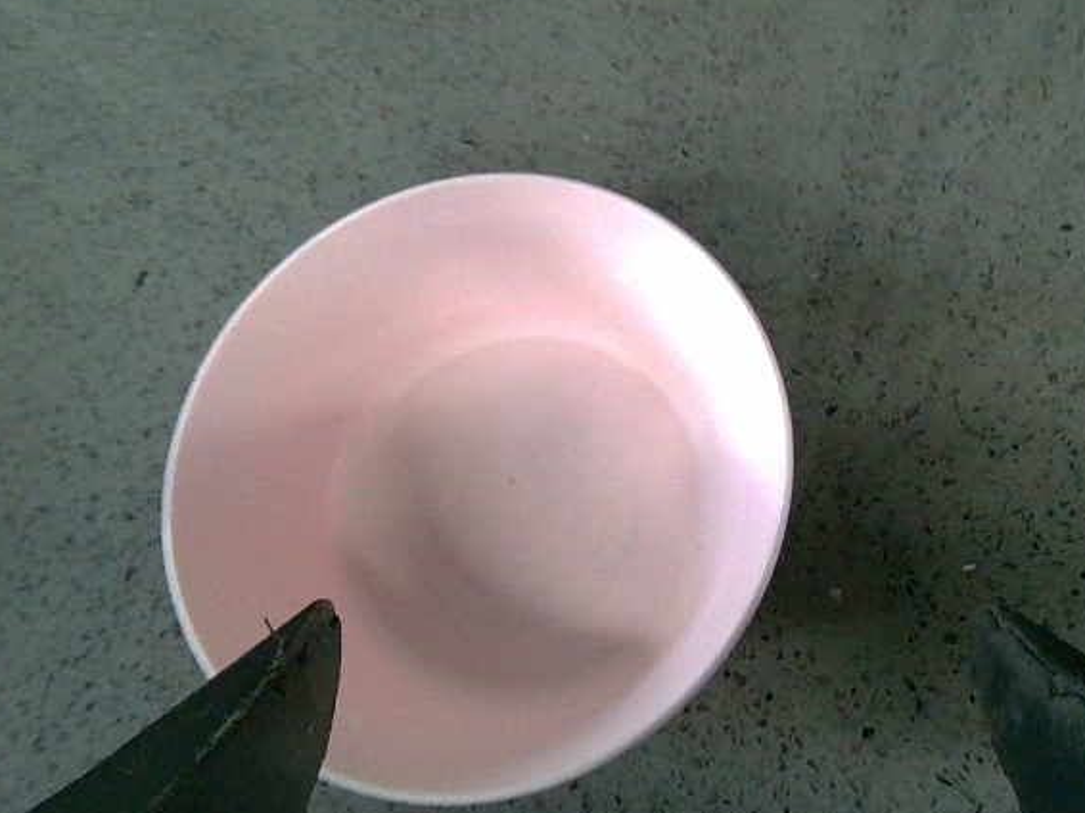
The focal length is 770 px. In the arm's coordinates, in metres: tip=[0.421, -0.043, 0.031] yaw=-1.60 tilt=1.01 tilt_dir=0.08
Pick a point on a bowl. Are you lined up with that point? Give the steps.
Bowl: at (487, 424)
Going straight down, the gripper lands at: (669, 673)
Offset right in the image ≈ -0.044 m
Offset up in the image ≈ 0.066 m
Image right, in the arm's axes = (cos(yaw), sin(yaw)) = (cos(-1.60), sin(-1.60)) = (-0.029, -1.000)
Image up, in the arm's axes = (-sin(yaw), cos(yaw)) = (1.000, -0.029)
Move = offset right × image right + offset up × image up = -0.044 × (-0.029, -1.000) + 0.066 × (1.000, -0.029) = (0.067, 0.042) m
New position = tip + move = (0.421, -0.043) + (0.067, 0.042) = (0.488, -0.001) m
Distance to move = √(0.067² + 0.042²) = 0.079 m
Lined up (within 0.02 m)? 0.079 ≥ 0.02, so no
